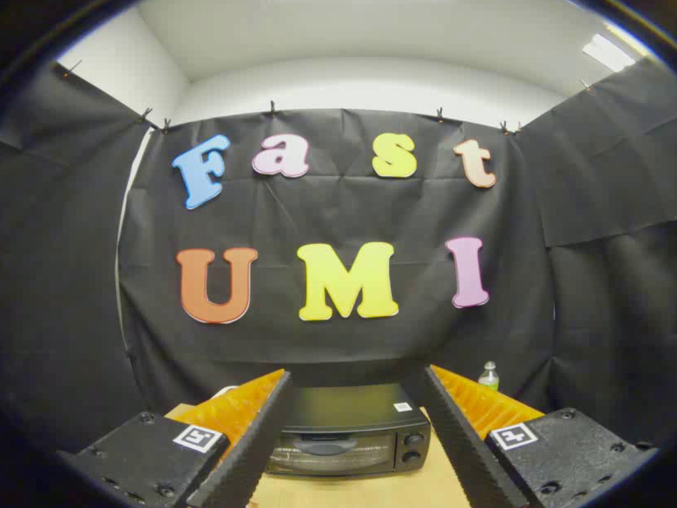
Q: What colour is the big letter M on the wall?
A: The letter M is yellow.
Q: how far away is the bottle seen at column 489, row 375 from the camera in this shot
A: About 57.2 cm.
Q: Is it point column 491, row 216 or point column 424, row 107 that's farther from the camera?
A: Point column 424, row 107.
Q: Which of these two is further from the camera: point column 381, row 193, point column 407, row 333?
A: Point column 381, row 193.
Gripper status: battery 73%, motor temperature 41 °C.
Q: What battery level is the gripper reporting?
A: The gripper is reporting a battery level of 73%.
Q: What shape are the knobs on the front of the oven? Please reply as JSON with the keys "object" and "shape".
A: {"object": "oven knobs", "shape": "round"}
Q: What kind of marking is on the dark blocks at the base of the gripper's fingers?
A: Each block has a square black-and-white marker, like a printed tag.
